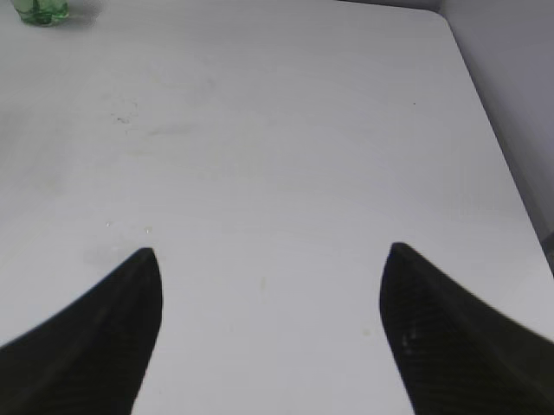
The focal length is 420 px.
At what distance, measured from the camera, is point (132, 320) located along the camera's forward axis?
98mm

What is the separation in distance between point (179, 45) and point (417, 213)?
340mm

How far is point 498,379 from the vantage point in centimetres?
6.6

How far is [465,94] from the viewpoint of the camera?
51.3 cm

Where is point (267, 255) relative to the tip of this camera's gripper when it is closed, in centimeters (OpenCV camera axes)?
(-0.9, 2.8, 23.5)

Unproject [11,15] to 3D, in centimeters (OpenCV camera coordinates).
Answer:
(-32.6, -21.5, 52.1)

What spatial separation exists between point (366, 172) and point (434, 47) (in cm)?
25.7

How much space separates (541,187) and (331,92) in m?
0.242

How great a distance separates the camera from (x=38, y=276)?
0.326 m

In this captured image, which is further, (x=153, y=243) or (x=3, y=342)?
(x=153, y=243)

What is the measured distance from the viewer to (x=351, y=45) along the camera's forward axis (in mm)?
555

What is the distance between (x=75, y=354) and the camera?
7.1 centimetres

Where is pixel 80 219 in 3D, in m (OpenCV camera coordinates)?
(-0.167, 0.023, 0.359)

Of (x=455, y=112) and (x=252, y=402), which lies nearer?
(x=252, y=402)

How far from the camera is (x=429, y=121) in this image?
47.9 centimetres

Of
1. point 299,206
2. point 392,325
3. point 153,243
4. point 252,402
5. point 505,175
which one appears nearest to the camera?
point 392,325

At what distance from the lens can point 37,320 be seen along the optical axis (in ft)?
1.005

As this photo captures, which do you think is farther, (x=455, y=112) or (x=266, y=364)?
(x=455, y=112)

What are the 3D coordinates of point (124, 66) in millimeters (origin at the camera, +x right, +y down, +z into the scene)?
(-175, -142, 484)

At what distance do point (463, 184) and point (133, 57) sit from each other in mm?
388

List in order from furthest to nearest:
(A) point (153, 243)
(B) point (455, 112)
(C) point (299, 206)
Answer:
(B) point (455, 112)
(C) point (299, 206)
(A) point (153, 243)

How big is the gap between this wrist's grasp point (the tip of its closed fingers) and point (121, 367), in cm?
4.5

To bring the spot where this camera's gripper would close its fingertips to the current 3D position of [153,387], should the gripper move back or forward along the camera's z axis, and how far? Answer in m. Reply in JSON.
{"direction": "forward", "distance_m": 0.167}

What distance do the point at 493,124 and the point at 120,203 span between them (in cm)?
44.3

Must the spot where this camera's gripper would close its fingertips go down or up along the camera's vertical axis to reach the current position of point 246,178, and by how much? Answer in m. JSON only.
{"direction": "up", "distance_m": 0.038}

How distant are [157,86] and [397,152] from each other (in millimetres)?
270

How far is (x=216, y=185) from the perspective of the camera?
395 mm
